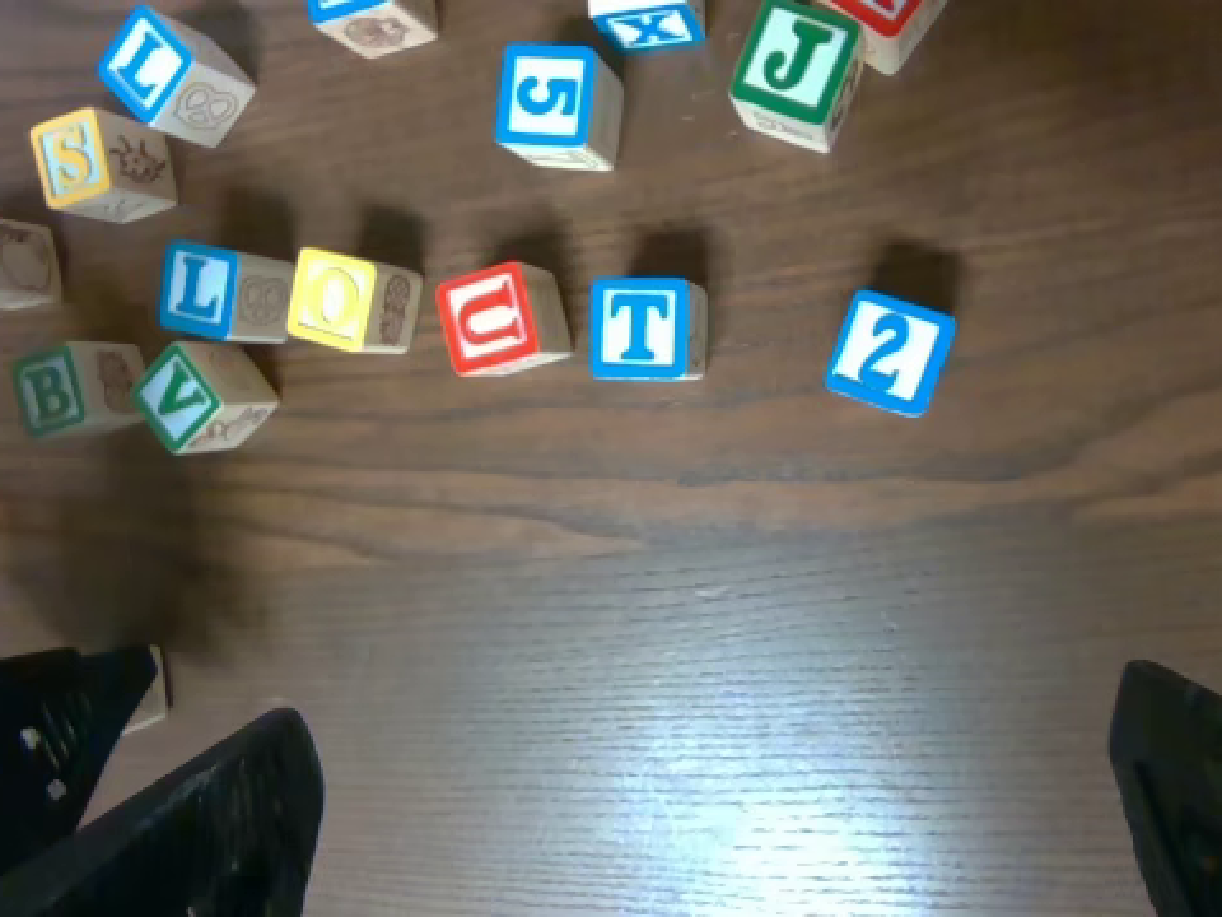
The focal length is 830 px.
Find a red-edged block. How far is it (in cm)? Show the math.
Position in the image: (500, 304)
Edge pixels: (444, 334), (560, 305)
Size in the image = sqrt((560 - 444)^2 + (334 - 305)^2) = 120 px
Physical size ≈ 3.9 cm
Depth = focal length * physical size / size in the image = 830 * 3.9 / 120 = 27.0 cm
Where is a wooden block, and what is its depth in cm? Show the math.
Position in the image: (98, 151)
Edge pixels: (90, 106), (119, 223)
Size in the image = sqrt((119 - 90)^2 + (223 - 106)^2) = 121 px
Physical size ≈ 4.2 cm
Depth = focal length * physical size / size in the image = 830 * 4.2 / 121 = 28.8 cm
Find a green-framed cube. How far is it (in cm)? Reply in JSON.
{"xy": [793, 87], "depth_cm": 23.4}
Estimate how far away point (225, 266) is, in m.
0.281
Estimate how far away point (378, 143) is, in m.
0.297
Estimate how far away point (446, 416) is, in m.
0.301
